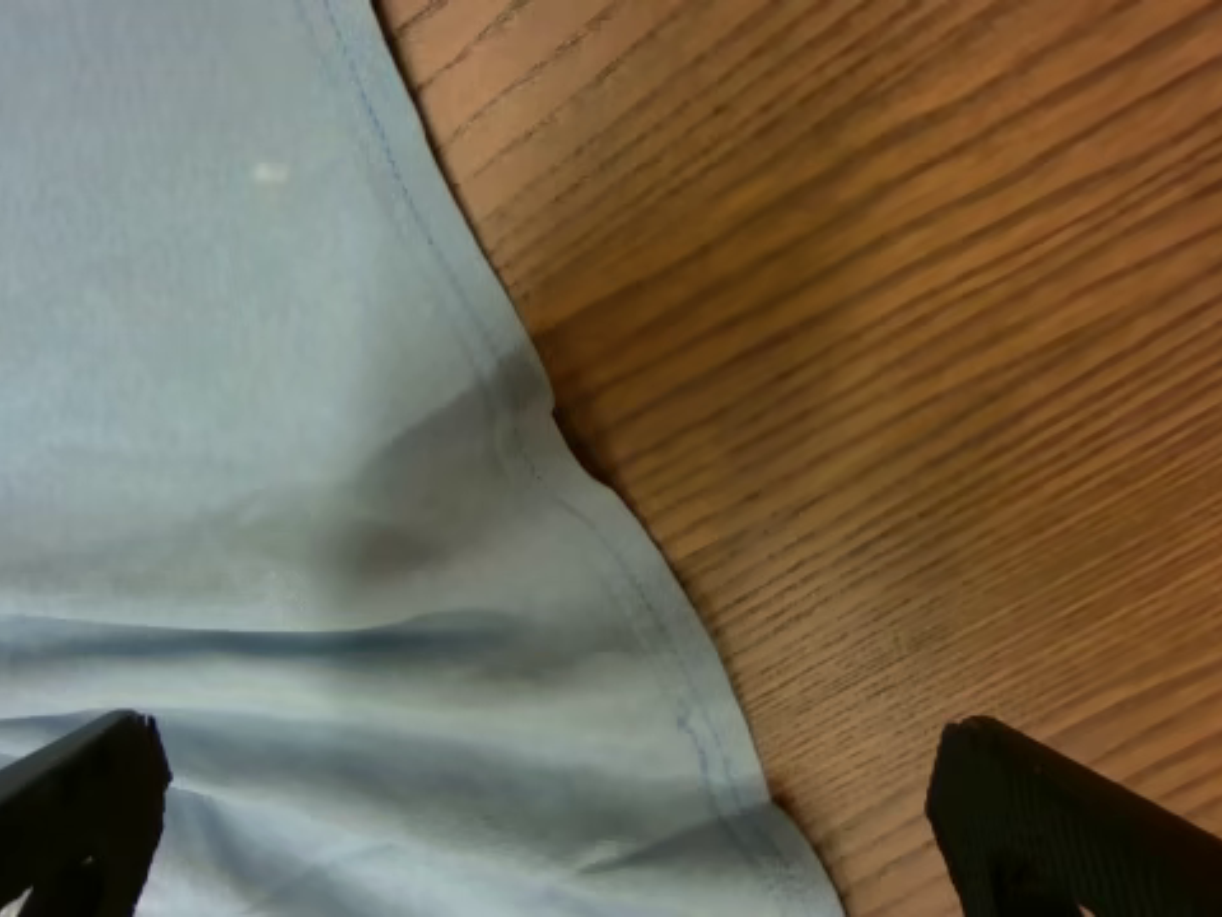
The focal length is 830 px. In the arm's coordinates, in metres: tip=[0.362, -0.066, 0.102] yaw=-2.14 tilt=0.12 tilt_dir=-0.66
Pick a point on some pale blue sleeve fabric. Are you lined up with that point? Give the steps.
Pale blue sleeve fabric: pixel (161, 475)
Spot straight below the gripper: (545, 459)
Error right in the picture: about -0.094 m
Error up in the picture: about -0.005 m
Picture right, in the arm's axes = (cos(yaw), sin(yaw)) = (cos(-2.14), sin(-2.14)) = (-0.539, -0.842)
Picture up, in the arm's axes = (-sin(yaw), cos(yaw)) = (0.842, -0.539)
Move = error right * picture right + error up * picture up = -0.094 * (-0.539, -0.842) + (-0.005) * (0.842, -0.539) = (0.046, 0.082) m
Target = tip + move = (0.362, -0.066) + (0.046, 0.082) = (0.408, 0.016) m
Length of the move = sqrt(0.046^2 + 0.082^2) = 0.094 m
Lined up (within 0.02 m)? 0.094 >= 0.02, so no
